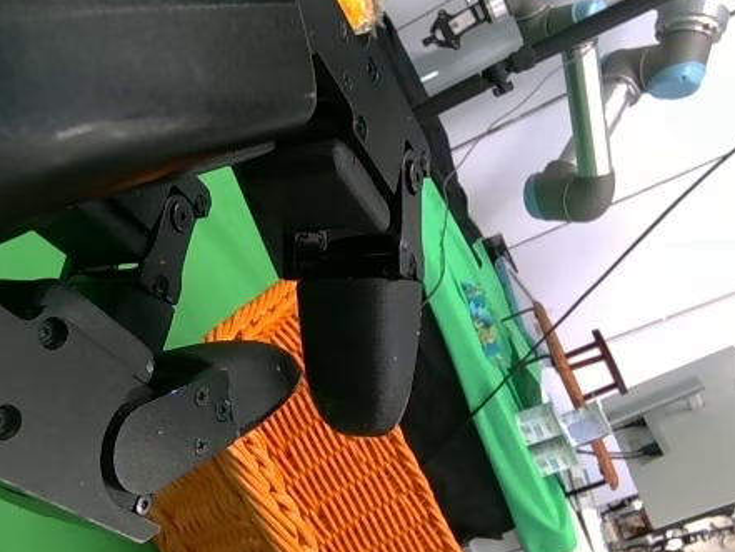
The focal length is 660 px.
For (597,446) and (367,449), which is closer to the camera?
(367,449)

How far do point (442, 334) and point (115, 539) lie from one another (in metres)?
0.67

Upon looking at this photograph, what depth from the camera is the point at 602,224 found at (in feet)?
6.45

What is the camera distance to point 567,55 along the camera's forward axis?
1364mm

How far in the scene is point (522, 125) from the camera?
1.89 m

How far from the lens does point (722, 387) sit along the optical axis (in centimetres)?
147.6

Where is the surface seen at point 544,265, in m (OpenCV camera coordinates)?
(0.533, -0.029, 2.025)

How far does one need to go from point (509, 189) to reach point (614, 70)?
0.45m

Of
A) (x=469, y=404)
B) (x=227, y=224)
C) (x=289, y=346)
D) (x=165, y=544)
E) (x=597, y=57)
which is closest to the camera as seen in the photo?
(x=165, y=544)

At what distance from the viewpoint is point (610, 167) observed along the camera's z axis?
1443 millimetres

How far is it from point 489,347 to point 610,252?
1.16m

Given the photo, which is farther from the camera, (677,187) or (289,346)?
(677,187)

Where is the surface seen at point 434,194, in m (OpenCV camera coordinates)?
(0.102, -0.126, 1.032)

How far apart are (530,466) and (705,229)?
1.30 metres

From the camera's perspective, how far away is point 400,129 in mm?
146

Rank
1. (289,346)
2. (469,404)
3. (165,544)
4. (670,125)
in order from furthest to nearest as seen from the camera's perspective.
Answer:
(670,125) > (469,404) > (289,346) > (165,544)

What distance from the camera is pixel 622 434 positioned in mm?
1498

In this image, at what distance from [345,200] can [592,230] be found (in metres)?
1.96

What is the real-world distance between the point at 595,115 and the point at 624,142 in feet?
1.82

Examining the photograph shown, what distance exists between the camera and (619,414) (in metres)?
1.51

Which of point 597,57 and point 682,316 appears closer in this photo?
point 597,57

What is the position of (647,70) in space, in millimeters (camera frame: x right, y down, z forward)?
(652, -478, 1581)

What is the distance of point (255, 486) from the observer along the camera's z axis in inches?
9.77
